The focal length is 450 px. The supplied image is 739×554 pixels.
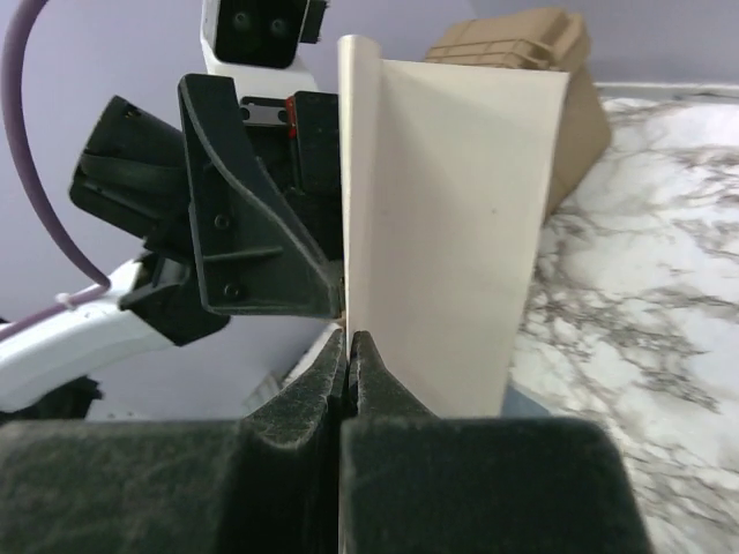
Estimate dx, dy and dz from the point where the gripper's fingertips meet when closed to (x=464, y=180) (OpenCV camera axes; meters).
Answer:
(0.040, -0.056, 0.018)

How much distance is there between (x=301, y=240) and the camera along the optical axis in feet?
0.513

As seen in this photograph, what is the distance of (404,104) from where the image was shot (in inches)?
6.06

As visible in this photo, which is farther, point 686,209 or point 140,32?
point 140,32

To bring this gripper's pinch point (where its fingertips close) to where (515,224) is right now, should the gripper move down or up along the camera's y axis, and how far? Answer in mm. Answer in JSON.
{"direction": "up", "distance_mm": 41}

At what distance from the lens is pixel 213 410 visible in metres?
0.883

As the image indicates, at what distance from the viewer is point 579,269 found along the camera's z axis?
0.558 metres

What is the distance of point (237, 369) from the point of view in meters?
0.873

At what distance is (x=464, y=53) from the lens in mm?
575

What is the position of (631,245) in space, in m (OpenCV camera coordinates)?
(0.304, -0.041, 0.529)

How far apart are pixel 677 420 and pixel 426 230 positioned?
377mm

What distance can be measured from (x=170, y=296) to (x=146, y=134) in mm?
114

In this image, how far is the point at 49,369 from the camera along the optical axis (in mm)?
365

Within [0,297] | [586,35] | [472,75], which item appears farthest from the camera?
[0,297]

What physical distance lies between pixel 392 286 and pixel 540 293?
451 mm

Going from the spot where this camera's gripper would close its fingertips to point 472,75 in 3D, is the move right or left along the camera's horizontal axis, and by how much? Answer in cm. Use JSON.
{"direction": "right", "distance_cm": 4.0}

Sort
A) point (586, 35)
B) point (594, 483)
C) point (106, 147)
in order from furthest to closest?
point (586, 35) > point (106, 147) > point (594, 483)

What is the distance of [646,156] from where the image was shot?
578mm

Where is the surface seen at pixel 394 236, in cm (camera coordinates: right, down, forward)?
(0.8, -1.7, 17.2)

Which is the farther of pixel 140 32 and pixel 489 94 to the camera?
pixel 140 32

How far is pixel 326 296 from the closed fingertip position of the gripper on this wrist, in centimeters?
1.7

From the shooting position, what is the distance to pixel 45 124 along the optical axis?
59.5 centimetres

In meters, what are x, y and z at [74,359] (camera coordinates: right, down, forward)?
(-0.241, 0.064, 0.362)

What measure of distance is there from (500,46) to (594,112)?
158 mm

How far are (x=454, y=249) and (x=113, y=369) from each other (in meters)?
0.780

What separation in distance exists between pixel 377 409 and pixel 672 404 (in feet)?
1.458

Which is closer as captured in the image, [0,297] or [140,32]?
[140,32]
